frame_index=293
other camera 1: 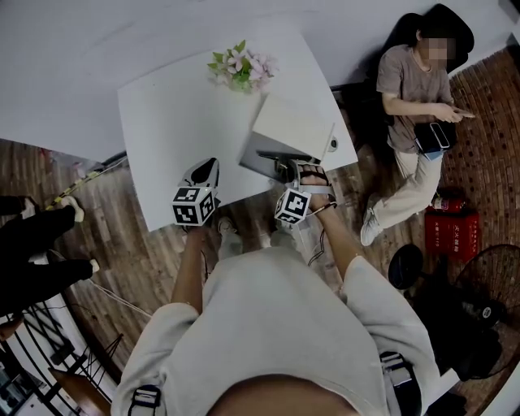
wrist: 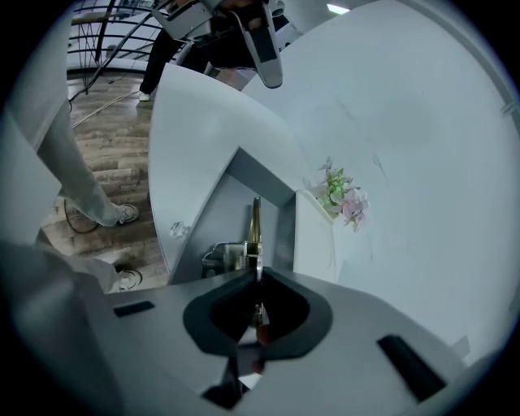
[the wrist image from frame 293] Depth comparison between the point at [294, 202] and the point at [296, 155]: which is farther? point at [296, 155]
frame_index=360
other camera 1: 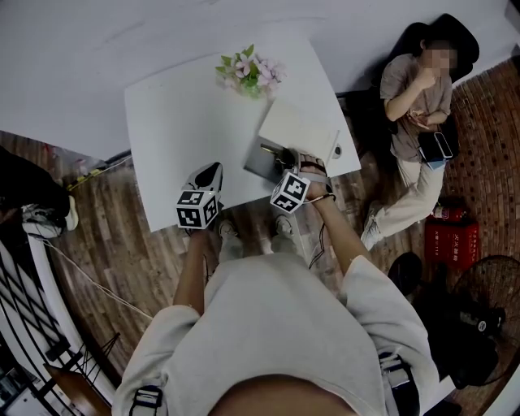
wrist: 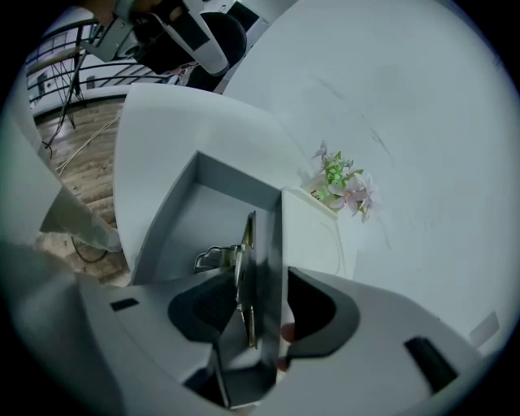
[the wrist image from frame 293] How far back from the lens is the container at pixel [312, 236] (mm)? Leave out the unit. 188
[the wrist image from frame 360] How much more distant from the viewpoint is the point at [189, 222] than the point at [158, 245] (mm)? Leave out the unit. 41
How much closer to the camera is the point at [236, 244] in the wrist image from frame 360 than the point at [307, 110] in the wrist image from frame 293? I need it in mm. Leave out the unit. 362
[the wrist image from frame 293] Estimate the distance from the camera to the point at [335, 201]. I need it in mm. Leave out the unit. 268
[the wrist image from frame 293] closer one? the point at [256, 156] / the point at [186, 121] point at [186, 121]
